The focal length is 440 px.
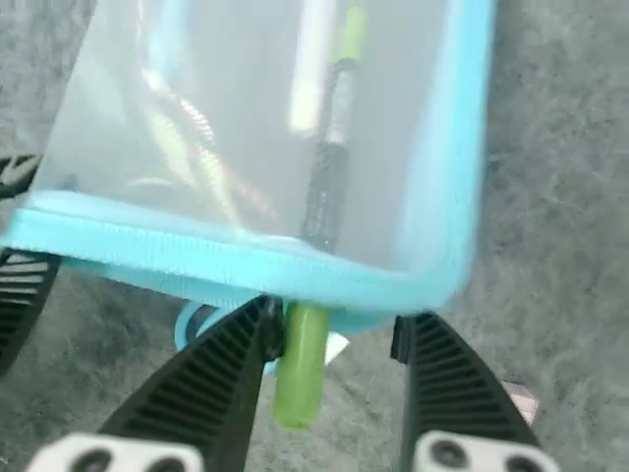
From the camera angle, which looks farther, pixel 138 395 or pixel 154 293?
pixel 154 293

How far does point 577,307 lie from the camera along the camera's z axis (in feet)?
0.780

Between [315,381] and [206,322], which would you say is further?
[206,322]

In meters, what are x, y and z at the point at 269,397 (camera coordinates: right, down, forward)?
(-0.029, 0.086, 0.236)

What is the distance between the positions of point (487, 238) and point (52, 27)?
0.755ft

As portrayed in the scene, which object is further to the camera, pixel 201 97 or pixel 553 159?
pixel 553 159

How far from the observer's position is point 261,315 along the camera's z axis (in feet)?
0.391

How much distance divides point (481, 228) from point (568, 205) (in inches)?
1.83

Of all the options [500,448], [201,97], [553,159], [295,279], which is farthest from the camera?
[553,159]

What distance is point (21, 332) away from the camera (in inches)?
4.84

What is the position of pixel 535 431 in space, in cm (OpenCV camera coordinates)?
(11.8, 10.9, 24.9)

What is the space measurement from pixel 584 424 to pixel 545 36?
0.683 ft

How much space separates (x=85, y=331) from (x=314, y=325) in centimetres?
15.7

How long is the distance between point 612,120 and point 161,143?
0.704 feet

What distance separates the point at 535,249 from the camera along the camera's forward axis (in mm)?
231

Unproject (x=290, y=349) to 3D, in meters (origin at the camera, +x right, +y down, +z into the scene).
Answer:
(-0.010, 0.032, 0.124)

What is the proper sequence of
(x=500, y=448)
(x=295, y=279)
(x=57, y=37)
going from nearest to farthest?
(x=500, y=448)
(x=295, y=279)
(x=57, y=37)

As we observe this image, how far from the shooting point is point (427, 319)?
0.121 meters

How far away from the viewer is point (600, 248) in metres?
0.233

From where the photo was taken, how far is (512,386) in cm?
24.1

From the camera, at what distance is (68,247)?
0.120 meters

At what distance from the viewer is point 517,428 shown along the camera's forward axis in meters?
0.081

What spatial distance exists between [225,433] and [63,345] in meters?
0.183
